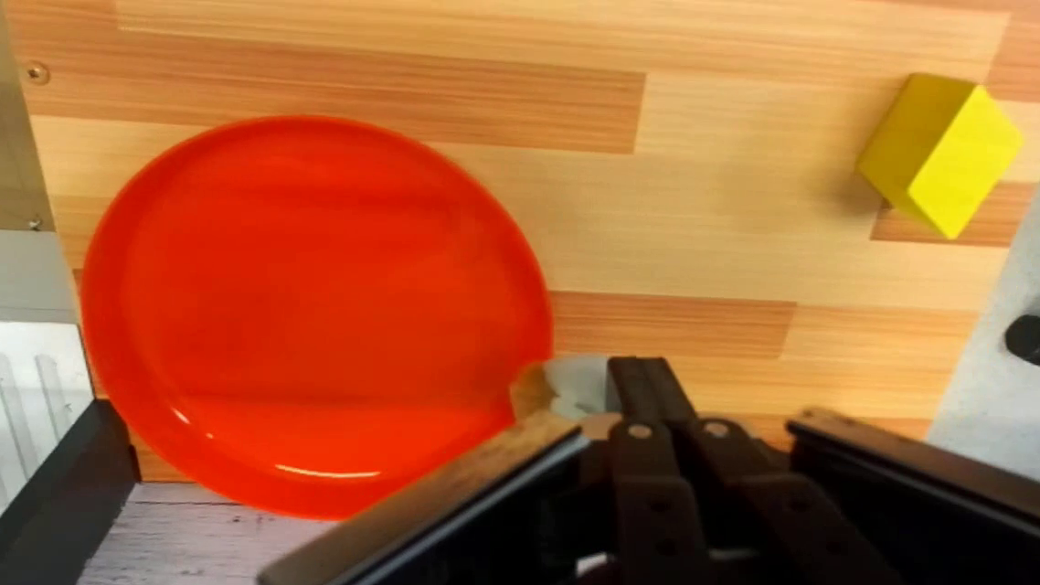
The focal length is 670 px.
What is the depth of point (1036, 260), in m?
1.031
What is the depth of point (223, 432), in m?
0.304
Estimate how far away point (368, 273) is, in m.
0.277
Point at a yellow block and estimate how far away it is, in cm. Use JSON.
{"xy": [938, 156], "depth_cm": 23.4}
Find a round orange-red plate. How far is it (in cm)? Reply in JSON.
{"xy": [316, 307], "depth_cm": 28.2}
